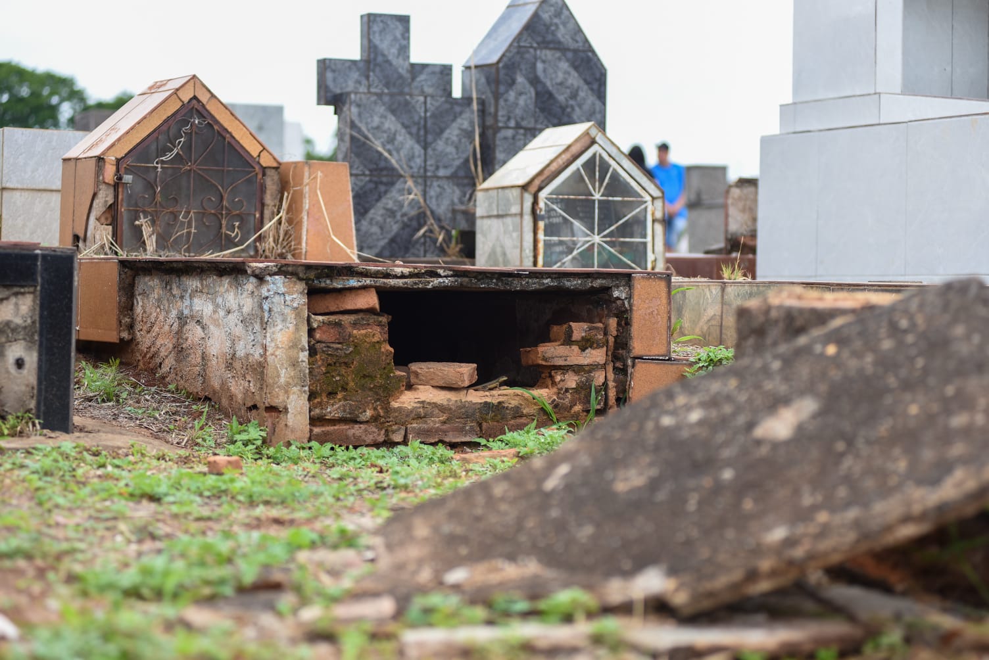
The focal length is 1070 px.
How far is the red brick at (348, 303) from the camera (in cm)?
562.9
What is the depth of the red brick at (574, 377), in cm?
619.1
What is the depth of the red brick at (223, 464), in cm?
448.8
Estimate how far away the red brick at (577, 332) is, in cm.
621.9
